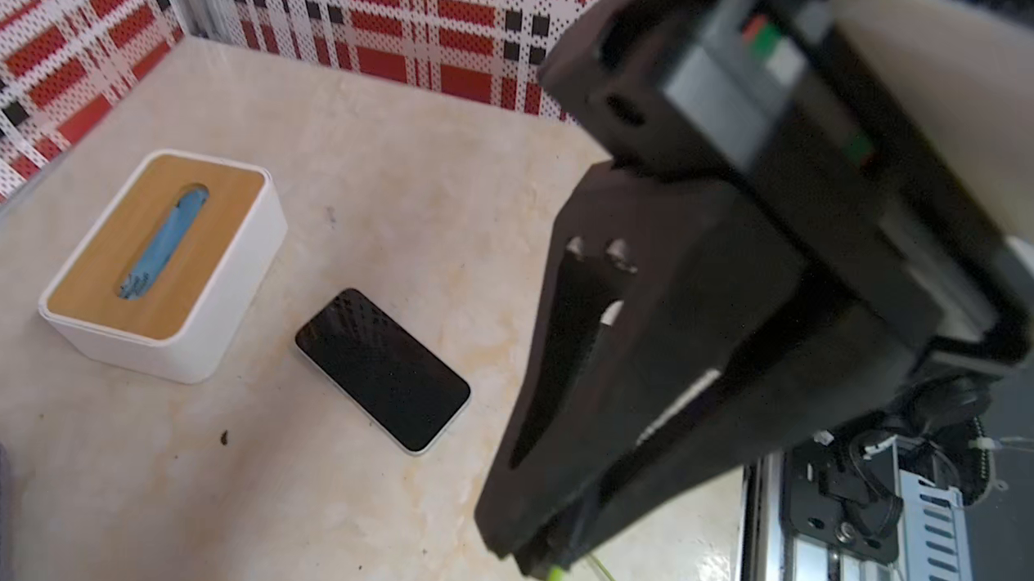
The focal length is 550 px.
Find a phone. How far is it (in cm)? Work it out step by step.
Location: (378, 364)
Opposite edges: (321, 310), (446, 425)
Size in pixels = √((446 − 321)² + (425 − 310)²) = 170 px
Real size ≈ 14.3 cm
Depth = focal length × real size / size in pixels = 550 × 14.3 / 170 = 46.3 cm
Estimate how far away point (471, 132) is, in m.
0.603
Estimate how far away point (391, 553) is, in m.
0.381
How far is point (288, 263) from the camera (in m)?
0.514
